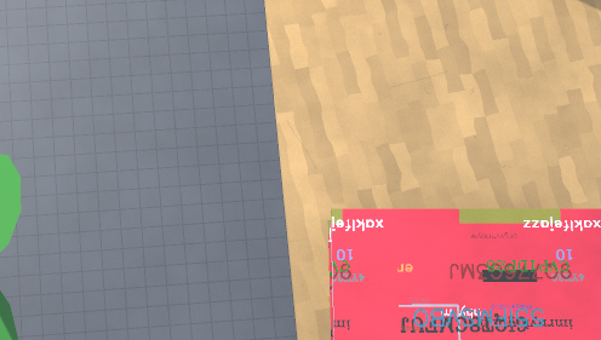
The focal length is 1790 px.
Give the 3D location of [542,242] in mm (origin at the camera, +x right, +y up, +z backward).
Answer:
(142, -43, -1047)

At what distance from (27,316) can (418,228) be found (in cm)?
23.3

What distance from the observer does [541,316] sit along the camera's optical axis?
1032 millimetres

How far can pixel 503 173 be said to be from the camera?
1.085 metres

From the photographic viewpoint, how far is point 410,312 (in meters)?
1.028

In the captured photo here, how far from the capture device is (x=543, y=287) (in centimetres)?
103.8

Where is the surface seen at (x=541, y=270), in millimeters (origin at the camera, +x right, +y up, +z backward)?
(141, -59, -1042)

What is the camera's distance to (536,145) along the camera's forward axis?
1.093 meters

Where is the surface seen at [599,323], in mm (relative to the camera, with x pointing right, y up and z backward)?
(173, -89, -1033)

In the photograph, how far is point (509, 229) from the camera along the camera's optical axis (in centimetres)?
104.9

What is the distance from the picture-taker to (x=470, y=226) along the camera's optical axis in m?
1.048

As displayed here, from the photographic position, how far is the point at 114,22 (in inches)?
43.38

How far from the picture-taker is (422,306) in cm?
103.0
